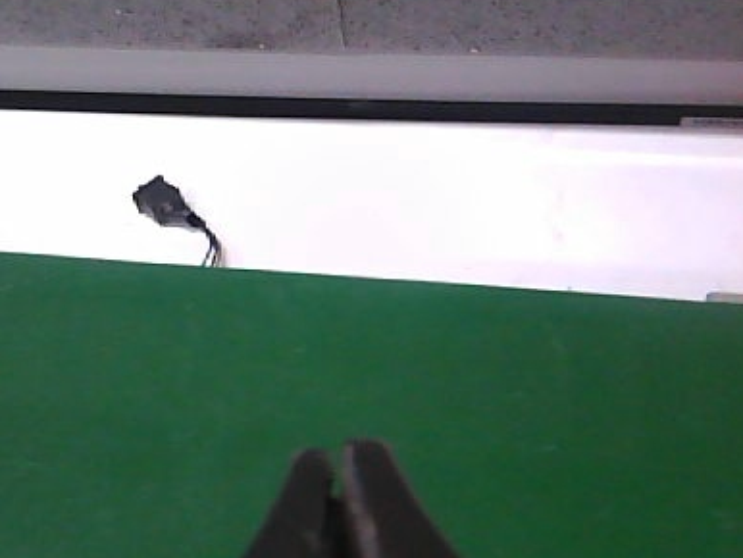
### Would moving the small black connector at (168,202) a bit to the left, as the camera sees it, bring it sideways closer to the green belt at (301,401)?
[A] yes [B] no
B

### Making a collage where they overlap and the real depth order is kept, which of the green belt at (301,401) or the small black connector at (168,202) goes behind?
[A] the green belt [B] the small black connector
B

### Two claims: the small black connector at (168,202) is to the left of the green belt at (301,401), or the small black connector at (168,202) is to the right of the green belt at (301,401), from the camera's view. Which direction appears in the false claim: right or left?
[A] right [B] left
A

### In a depth map from this camera where larger values mean farther, would the green belt at (301,401) have a larger value than the small black connector at (168,202)?
[A] yes [B] no
B

